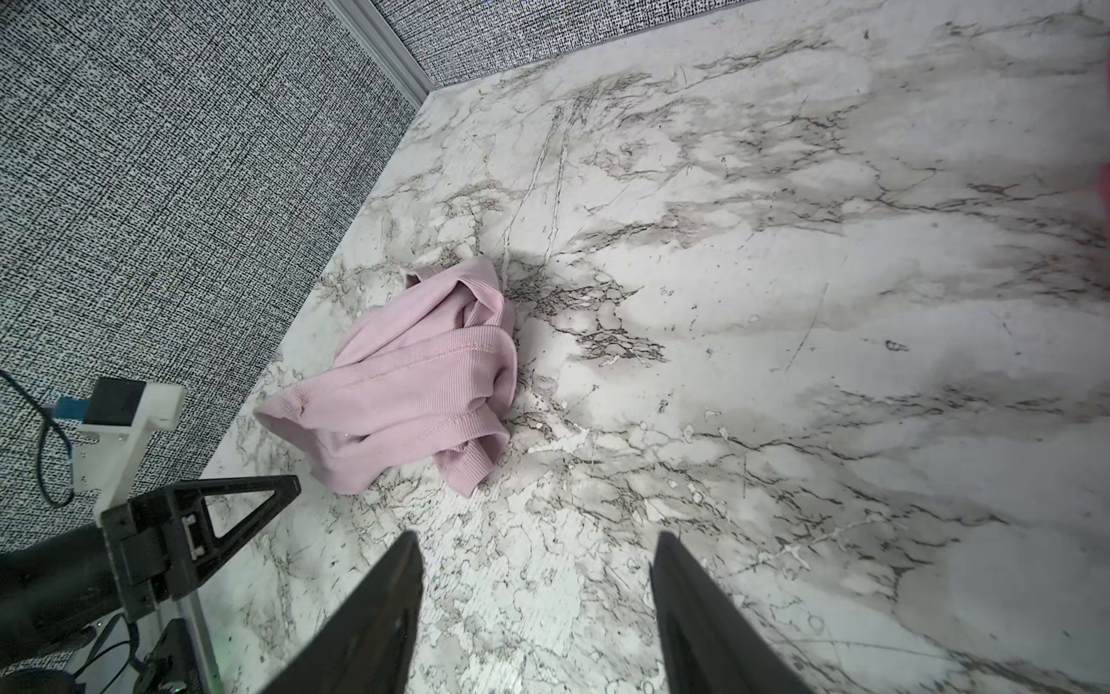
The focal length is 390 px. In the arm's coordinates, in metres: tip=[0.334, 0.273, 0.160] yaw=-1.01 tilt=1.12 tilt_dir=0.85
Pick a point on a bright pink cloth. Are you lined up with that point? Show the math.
Bright pink cloth: at (410, 398)
Spot straight below the gripper: (681, 576)
Error right in the picture ≈ -0.160 m
Error up in the picture ≈ 0.110 m
Picture right, in the arm's axes = (cos(yaw), sin(yaw)) = (cos(-1.01), sin(-1.01)) = (0.532, -0.847)
Picture up, in the arm's axes = (-sin(yaw), cos(yaw)) = (0.847, 0.532)
Move = error right × picture right + error up × picture up = -0.160 × (0.532, -0.847) + 0.110 × (0.847, 0.532) = (0.008, 0.194) m
New position = tip + move = (0.334, 0.273) + (0.008, 0.194) = (0.342, 0.467) m
Distance to move = √(0.008² + 0.194²) = 0.194 m
Lined up (within 0.02 m)? 0.194 ≥ 0.02, so no
